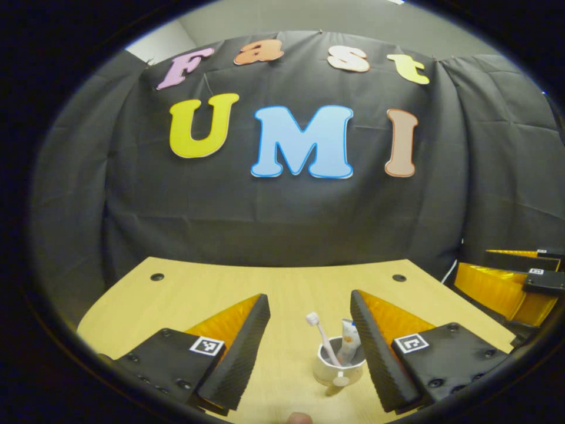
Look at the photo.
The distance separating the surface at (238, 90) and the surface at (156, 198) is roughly 61.8 centimetres.
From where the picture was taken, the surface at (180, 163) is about 67.6 centimetres away.
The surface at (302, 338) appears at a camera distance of 34.0 centimetres.
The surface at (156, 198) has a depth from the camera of 71.0 centimetres.
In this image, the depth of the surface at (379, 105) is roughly 55.5 centimetres.
